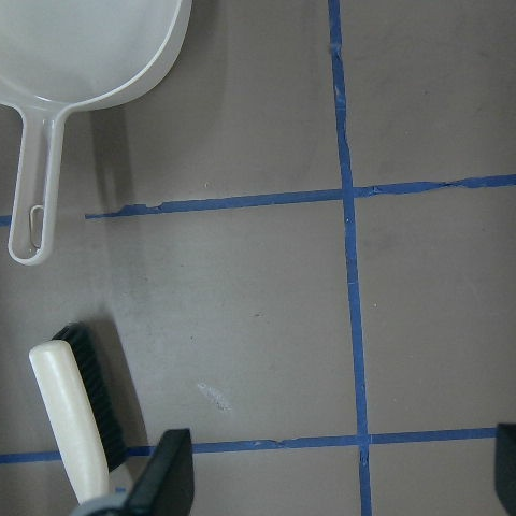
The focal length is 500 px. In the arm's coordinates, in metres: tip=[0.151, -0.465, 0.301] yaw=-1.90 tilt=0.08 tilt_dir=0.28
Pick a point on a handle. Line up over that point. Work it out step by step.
Handle: pixel (34, 210)
Where the gripper would land: (332, 303)
Gap right in the image ≈ -0.239 m
Gap up in the image ≈ 0.090 m
Image right, in the arm's axes = (cos(yaw), sin(yaw)) = (cos(-1.90), sin(-1.90)) = (-0.323, -0.946)
Image up, in the arm's axes = (-sin(yaw), cos(yaw)) = (0.946, -0.323)
Move = gap right × image right + gap up × image up = -0.239 × (-0.323, -0.946) + 0.090 × (0.946, -0.323) = (0.162, 0.197) m
Goal = tip + move = (0.151, -0.465) + (0.162, 0.197) = (0.313, -0.268) m
Length of the move = √(0.162² + 0.197²) = 0.255 m
Lined up before moving (within 0.02 m)? 0.255 ≥ 0.02, so no
